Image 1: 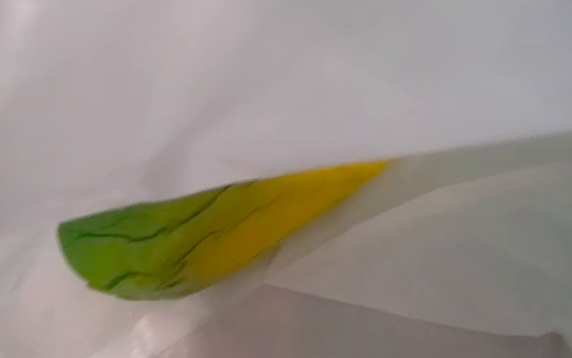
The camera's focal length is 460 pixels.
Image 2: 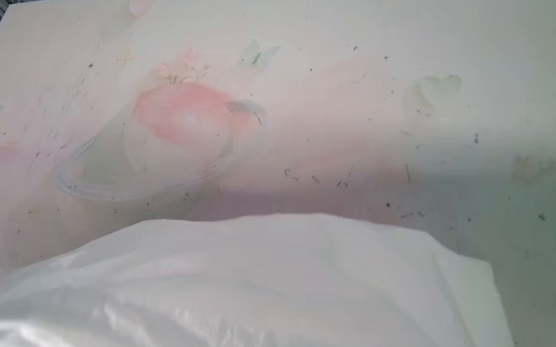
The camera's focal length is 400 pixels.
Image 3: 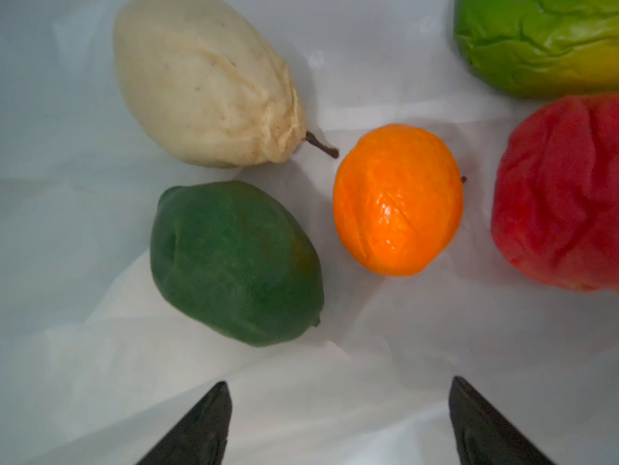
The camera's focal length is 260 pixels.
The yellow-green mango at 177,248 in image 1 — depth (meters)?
0.140

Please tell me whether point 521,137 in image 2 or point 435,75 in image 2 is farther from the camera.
point 435,75 in image 2

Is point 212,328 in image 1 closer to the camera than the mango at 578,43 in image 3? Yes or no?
No

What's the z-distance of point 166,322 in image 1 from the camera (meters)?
0.172

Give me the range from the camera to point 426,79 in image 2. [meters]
0.395

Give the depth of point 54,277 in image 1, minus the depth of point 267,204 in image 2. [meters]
-0.202

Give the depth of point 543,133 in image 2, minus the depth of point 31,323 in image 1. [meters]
0.157

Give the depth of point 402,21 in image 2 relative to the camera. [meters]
0.438

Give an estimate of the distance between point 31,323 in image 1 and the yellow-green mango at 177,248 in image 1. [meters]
0.091

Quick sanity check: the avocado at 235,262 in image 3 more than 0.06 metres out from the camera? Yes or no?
Yes

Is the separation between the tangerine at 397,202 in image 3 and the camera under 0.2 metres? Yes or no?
Yes

